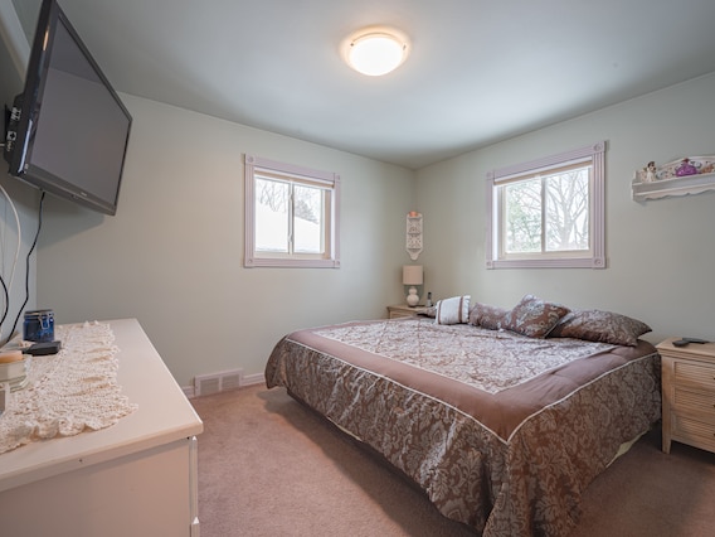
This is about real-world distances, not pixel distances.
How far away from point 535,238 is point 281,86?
9.38ft

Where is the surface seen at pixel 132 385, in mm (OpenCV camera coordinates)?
(-686, 356, 1015)

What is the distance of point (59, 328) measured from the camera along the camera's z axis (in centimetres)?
199

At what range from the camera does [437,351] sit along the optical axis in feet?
7.05

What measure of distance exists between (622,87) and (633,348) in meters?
1.99

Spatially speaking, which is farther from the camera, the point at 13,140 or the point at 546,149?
the point at 546,149

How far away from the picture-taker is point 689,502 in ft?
5.34

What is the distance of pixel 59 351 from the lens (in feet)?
4.65

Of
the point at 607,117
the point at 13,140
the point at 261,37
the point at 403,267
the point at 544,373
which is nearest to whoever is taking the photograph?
the point at 13,140

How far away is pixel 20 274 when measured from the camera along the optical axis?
6.39 feet

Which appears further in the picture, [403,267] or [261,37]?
[403,267]

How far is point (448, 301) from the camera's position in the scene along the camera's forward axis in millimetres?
3347

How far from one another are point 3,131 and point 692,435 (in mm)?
3999

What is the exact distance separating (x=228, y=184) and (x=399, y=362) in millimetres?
2414

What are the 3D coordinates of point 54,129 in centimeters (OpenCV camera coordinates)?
(-130, -60, 143)

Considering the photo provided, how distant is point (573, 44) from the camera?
207 cm

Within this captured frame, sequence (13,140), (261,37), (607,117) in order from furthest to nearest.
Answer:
(607,117) > (261,37) > (13,140)

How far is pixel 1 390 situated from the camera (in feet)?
2.58

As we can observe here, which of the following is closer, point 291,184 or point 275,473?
point 275,473

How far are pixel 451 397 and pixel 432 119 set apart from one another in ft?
8.64

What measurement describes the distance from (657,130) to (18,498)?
12.9 ft

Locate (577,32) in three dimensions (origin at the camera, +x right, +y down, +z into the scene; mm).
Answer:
(1323, -1418, 1967)

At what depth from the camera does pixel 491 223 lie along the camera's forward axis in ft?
12.2
